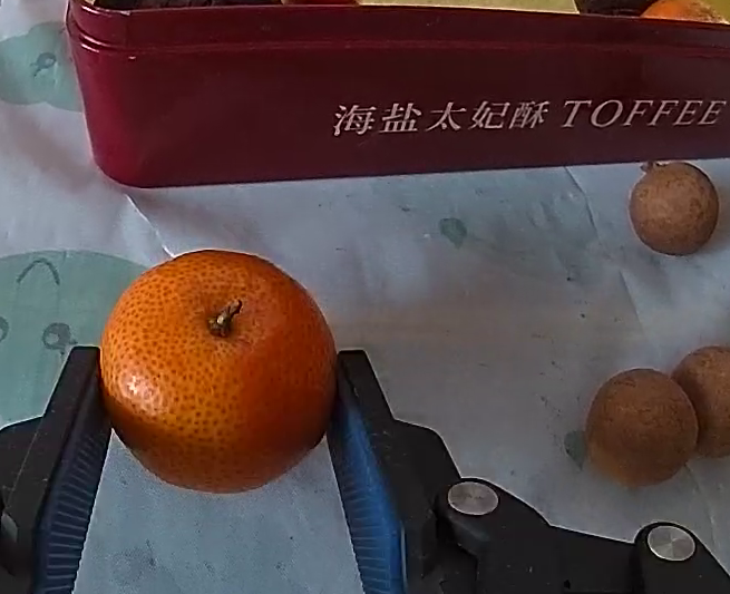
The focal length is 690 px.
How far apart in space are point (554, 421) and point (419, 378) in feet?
0.10

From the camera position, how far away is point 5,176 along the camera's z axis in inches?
6.09

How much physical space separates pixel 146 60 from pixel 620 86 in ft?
0.39

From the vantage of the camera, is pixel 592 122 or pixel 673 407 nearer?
pixel 673 407

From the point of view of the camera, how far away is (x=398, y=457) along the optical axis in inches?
3.68

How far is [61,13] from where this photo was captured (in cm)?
19.1

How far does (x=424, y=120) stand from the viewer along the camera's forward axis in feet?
0.53

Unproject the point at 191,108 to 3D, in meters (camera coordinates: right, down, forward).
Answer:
(-0.038, -0.041, 0.143)

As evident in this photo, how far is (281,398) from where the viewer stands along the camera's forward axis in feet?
0.34

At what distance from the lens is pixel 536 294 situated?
163 millimetres

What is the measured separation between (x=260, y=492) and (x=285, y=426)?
0.03m

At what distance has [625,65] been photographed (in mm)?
158

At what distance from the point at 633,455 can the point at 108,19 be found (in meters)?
0.14

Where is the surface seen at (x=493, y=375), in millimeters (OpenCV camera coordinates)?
(29, 18, 150)

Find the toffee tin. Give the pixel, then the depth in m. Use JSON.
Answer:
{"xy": [435, 125], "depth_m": 0.163}

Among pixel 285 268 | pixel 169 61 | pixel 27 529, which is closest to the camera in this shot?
pixel 27 529

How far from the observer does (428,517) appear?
82 millimetres

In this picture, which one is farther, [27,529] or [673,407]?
[673,407]
